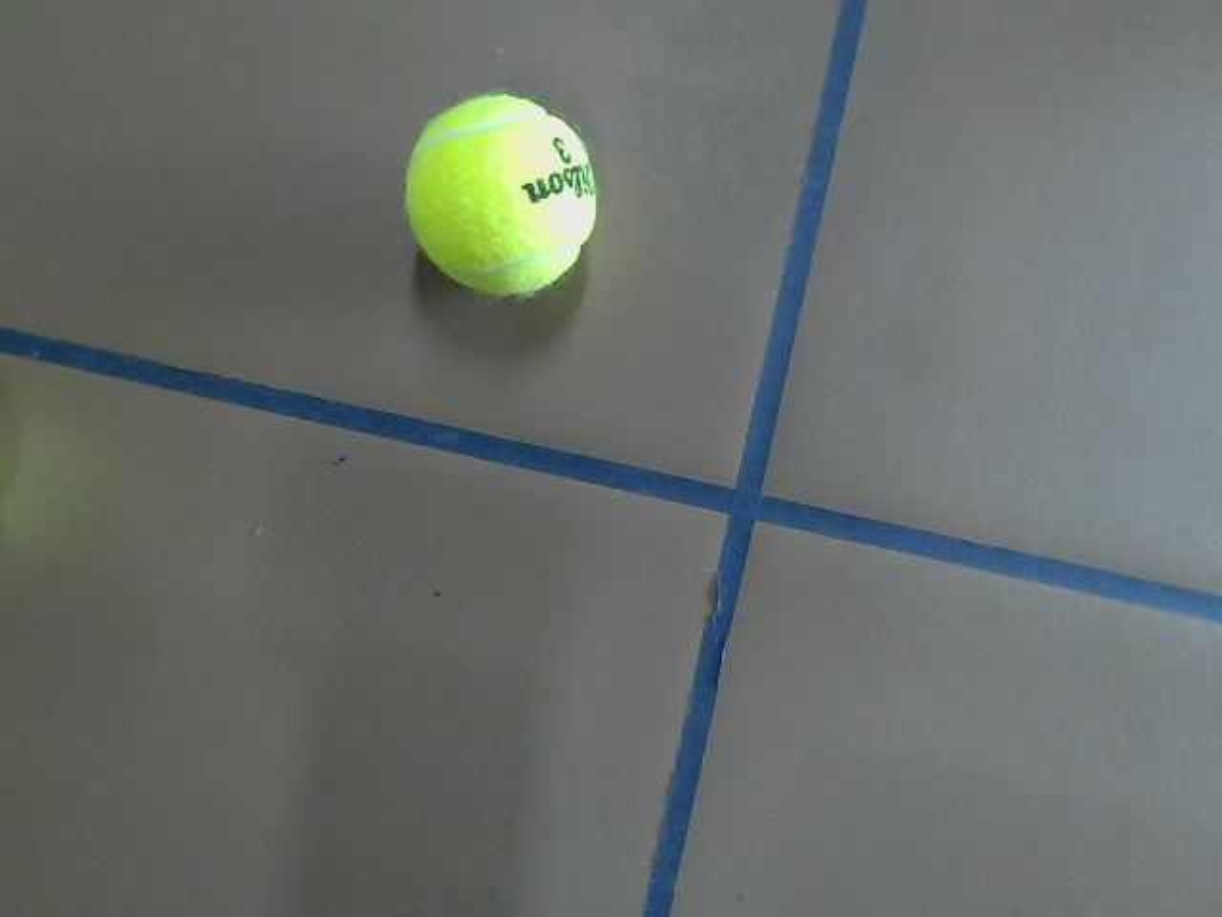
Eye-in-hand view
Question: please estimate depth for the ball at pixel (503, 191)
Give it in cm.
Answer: 28.9

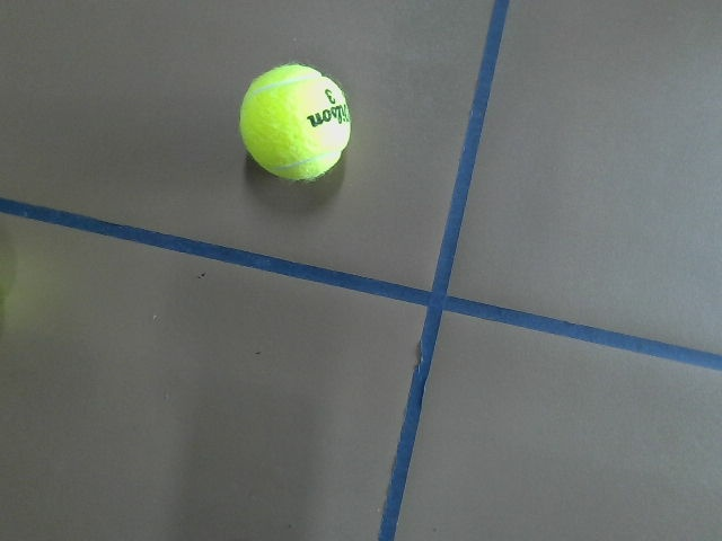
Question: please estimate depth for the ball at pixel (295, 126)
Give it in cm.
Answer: 29.7

